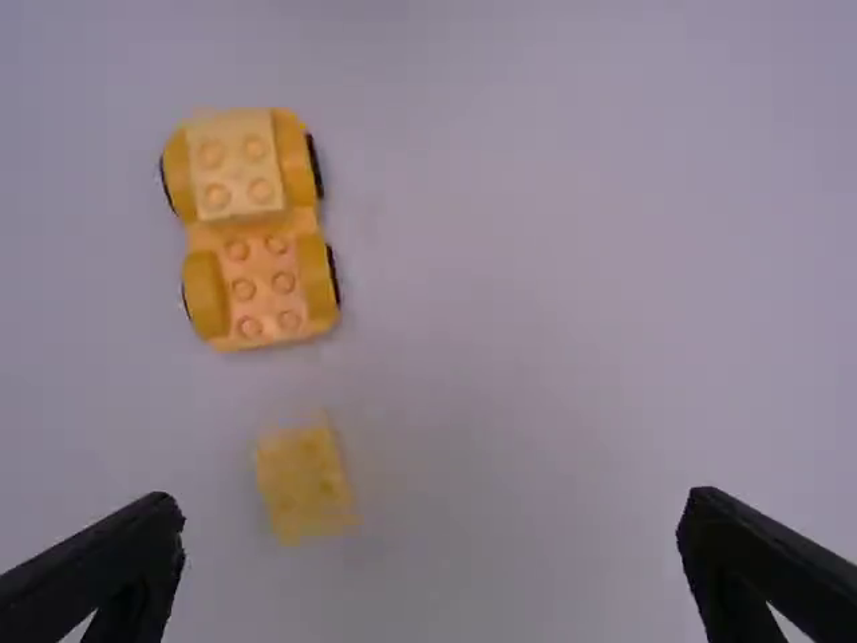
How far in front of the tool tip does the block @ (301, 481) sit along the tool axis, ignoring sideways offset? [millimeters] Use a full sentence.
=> Projected onto the approach axis, the distance from the fingertips to the block @ (301, 481) comes to 90 mm.
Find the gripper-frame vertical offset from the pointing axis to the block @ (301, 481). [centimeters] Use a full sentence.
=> For the arm to point straight at the block @ (301, 481), its up/down shift in the gripper frame is 7.3 cm down.
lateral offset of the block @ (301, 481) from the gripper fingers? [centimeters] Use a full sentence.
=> Relative to the jaws, the side-to-side position of the block @ (301, 481) is 5.2 cm left.
